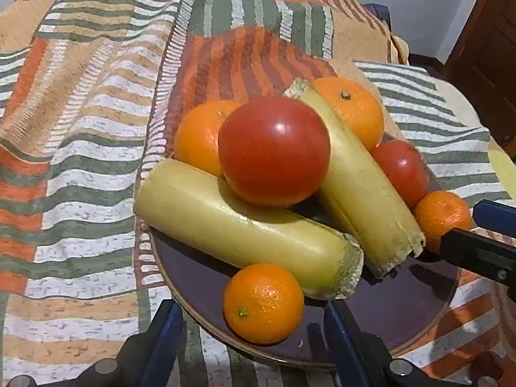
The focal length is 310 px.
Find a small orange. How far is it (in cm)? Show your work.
Pixel: (264, 299)
Edge pixels: (263, 263), (263, 344)
Apparent size = 344 − 263 = 81 px
True size ≈ 3.4 cm
Distance = focal length × true size / apparent size = 310 × 3.4 / 81 = 13.0 cm
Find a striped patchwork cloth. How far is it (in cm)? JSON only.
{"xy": [2, 255], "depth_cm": 14.5}
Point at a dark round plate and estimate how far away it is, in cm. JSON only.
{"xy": [396, 308], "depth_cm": 15.2}
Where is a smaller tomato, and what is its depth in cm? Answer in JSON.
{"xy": [399, 159], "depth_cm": 16.7}
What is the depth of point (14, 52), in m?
0.236
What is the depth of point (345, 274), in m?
0.136
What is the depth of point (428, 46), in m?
1.625
